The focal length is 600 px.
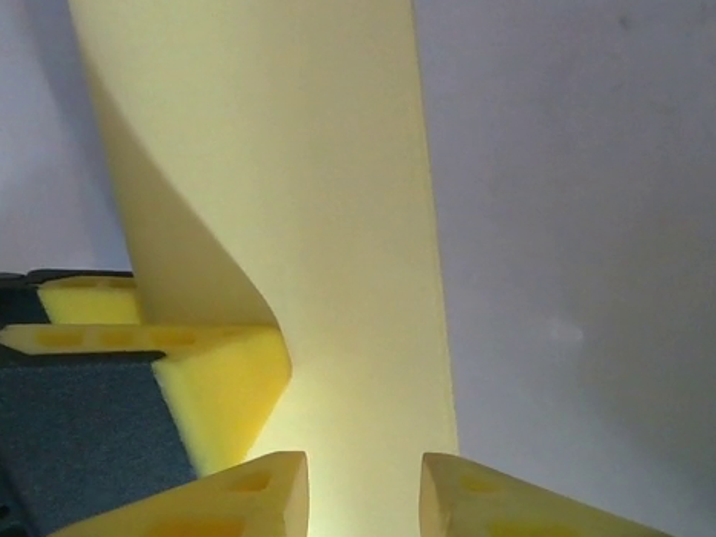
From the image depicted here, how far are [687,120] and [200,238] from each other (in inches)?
4.58

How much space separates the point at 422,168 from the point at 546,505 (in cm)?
5.8

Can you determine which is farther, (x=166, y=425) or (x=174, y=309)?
(x=174, y=309)

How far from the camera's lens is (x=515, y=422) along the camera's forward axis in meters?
0.110

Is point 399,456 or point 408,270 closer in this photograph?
point 408,270

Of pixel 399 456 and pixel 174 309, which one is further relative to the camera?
pixel 174 309

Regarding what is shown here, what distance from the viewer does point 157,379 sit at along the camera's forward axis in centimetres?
12.1

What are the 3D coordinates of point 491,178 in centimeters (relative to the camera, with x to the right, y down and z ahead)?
(2.1, -1.4, 9.6)

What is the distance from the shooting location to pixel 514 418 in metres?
0.110

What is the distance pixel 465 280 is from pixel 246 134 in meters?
0.063

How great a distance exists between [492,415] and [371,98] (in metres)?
0.063

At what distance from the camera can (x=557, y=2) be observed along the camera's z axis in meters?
0.078

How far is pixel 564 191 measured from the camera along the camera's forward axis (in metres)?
0.087

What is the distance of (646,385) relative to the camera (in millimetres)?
88

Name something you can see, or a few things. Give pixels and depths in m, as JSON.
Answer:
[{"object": "paper", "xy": [313, 126], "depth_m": 0.124}]

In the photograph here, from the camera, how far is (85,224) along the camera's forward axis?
0.267m

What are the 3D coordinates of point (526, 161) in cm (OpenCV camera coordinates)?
(2.5, -1.6, 9.0)

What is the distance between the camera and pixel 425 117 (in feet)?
0.333
